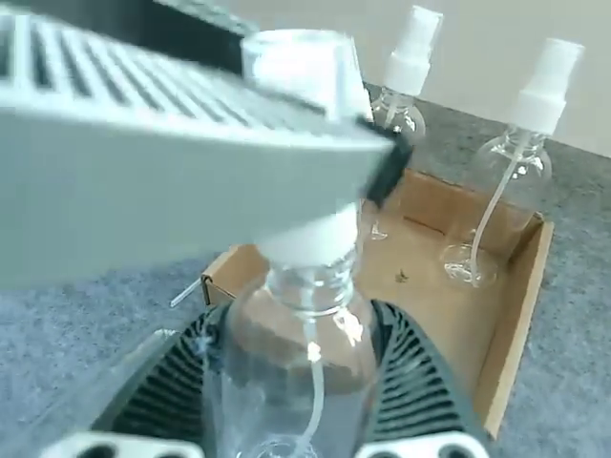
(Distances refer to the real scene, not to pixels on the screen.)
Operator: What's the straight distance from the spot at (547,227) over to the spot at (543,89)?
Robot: 9.5 centimeters
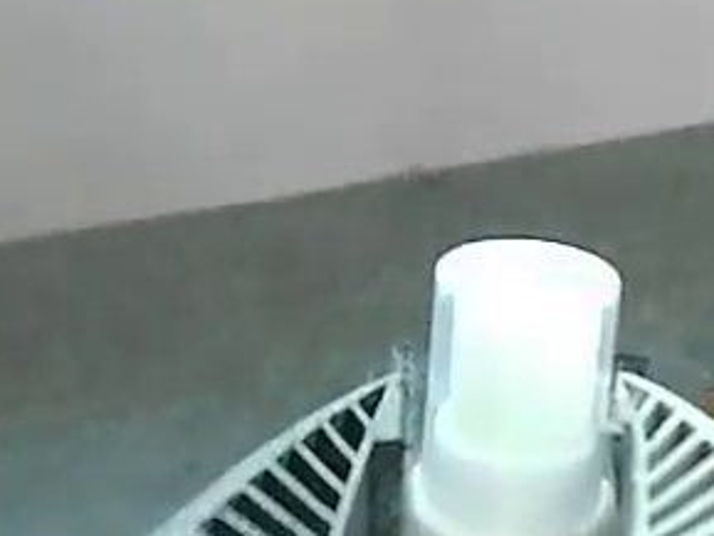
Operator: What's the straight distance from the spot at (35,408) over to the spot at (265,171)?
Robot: 15.5 centimeters
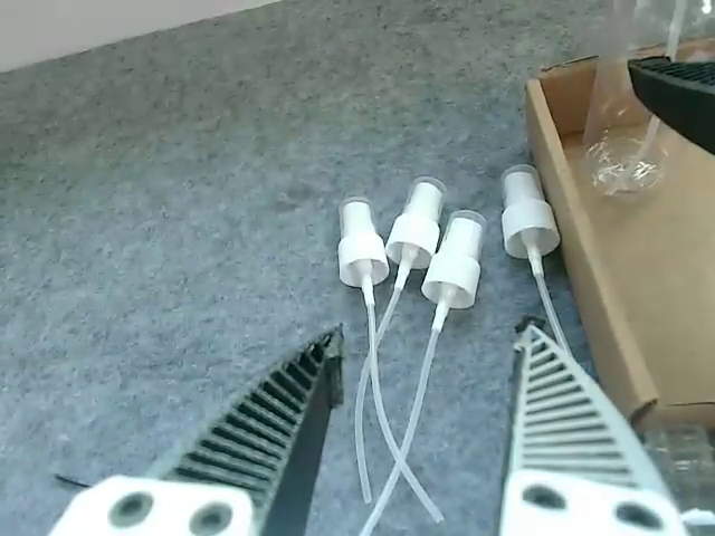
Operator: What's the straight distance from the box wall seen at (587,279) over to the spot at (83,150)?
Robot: 33.4 centimeters
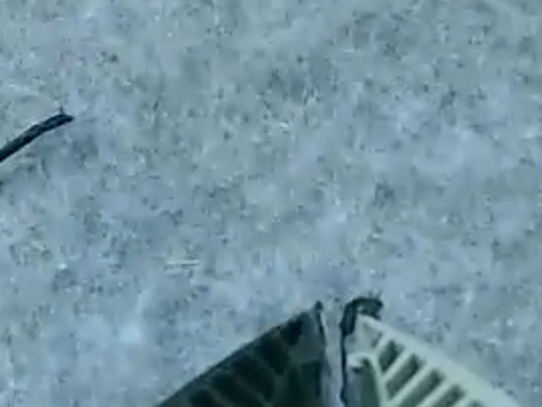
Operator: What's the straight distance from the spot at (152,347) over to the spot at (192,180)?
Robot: 3.0 centimeters
